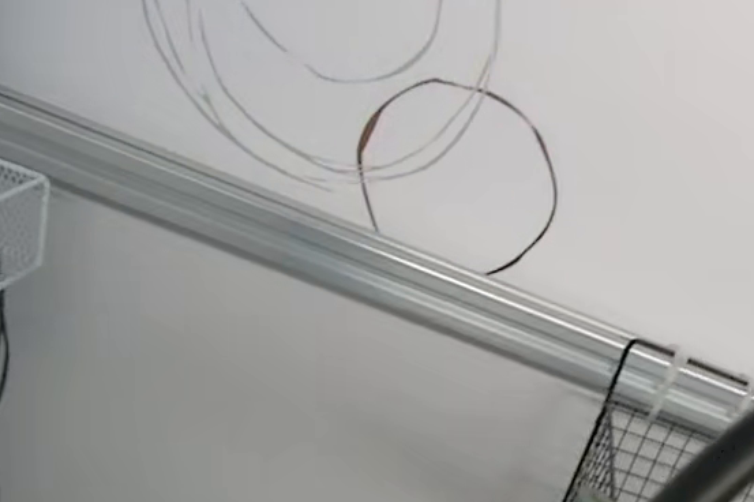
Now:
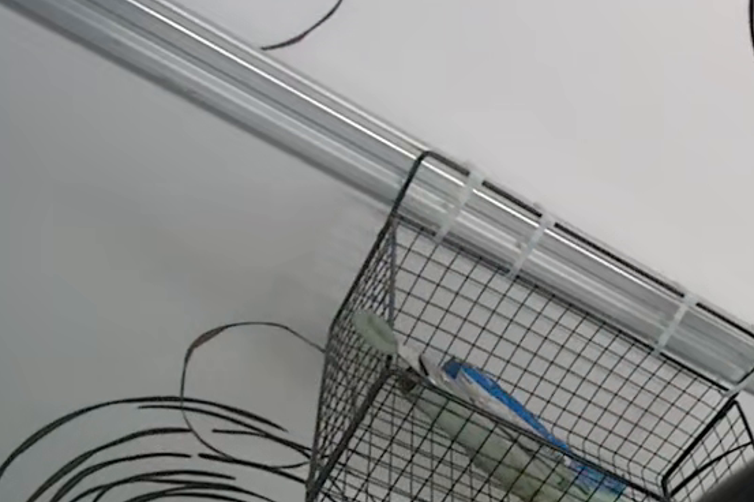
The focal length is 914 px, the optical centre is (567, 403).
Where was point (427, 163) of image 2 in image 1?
[635, 349]
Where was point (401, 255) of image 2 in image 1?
[618, 438]
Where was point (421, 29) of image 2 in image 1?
[621, 234]
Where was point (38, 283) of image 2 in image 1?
[312, 499]
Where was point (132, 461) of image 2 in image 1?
out of view
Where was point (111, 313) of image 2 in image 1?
out of view
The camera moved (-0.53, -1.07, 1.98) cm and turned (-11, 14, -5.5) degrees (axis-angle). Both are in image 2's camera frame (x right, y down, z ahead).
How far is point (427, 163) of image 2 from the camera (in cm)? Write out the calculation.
Match in image 1: (635, 349)
Lens distortion: small, but non-square pixels can throw off triangulation
Depth ≈ 50.6 cm
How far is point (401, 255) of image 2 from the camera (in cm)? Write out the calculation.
Match in image 1: (618, 438)
Lens distortion: small, but non-square pixels can throw off triangulation
Depth ≈ 54.6 cm
